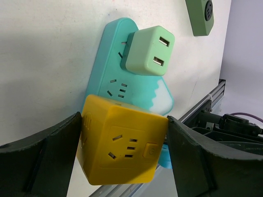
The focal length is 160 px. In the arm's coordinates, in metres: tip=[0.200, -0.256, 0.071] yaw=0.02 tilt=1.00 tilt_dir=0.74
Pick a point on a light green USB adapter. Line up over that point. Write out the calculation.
Light green USB adapter: at (148, 50)
Where the gripper would land: (124, 118)
Error right in the picture: about 0.015 m
Error up in the picture: about 0.062 m
Picture right, in the arm's axes = (cos(yaw), sin(yaw)) = (cos(0.02), sin(0.02)) = (1.000, 0.020)
Picture up, in the arm's axes = (-sin(yaw), cos(yaw)) = (-0.020, 1.000)
Move = error right * picture right + error up * picture up = 0.015 * (1.000, 0.020) + 0.062 * (-0.020, 1.000) = (0.014, 0.062) m
Target = tip + move = (0.200, -0.256) + (0.014, 0.062) = (0.214, -0.194) m
Length of the move = sqrt(0.014^2 + 0.062^2) = 0.064 m
Already lined up (within 0.02 m)? 0.064 >= 0.02, so no
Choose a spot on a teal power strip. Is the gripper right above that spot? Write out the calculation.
Teal power strip: at (110, 78)
Where the gripper would land: (124, 118)
Error right in the picture: about 0.011 m (measured in the arm's xy plane; from this camera angle, the point appears left of the landing spot)
Error up in the picture: about 0.034 m
Picture right, in the arm's axes = (cos(yaw), sin(yaw)) = (cos(0.02), sin(0.02)) = (1.000, 0.020)
Picture up, in the arm's axes = (-sin(yaw), cos(yaw)) = (-0.020, 1.000)
Move = error right * picture right + error up * picture up = 0.011 * (1.000, 0.020) + 0.034 * (-0.020, 1.000) = (0.010, 0.034) m
Target = tip + move = (0.200, -0.256) + (0.010, 0.034) = (0.210, -0.222) m
Length of the move = sqrt(0.010^2 + 0.034^2) = 0.035 m
Lined up (within 0.02 m)? 0.035 >= 0.02, so no
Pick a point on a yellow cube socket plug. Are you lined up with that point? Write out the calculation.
Yellow cube socket plug: at (121, 141)
Where the gripper would land: (124, 118)
Error right in the picture: about -0.028 m
Error up in the picture: about -0.001 m
Picture right, in the arm's axes = (cos(yaw), sin(yaw)) = (cos(0.02), sin(0.02)) = (1.000, 0.020)
Picture up, in the arm's axes = (-sin(yaw), cos(yaw)) = (-0.020, 1.000)
Move = error right * picture right + error up * picture up = -0.028 * (1.000, 0.020) + (-0.001) * (-0.020, 1.000) = (-0.028, -0.002) m
Target = tip + move = (0.200, -0.256) + (-0.028, -0.002) = (0.172, -0.258) m
Length of the move = sqrt((-0.028)^2 + (-0.002)^2) = 0.028 m
Lined up (within 0.02 m)? 0.028 >= 0.02, so no
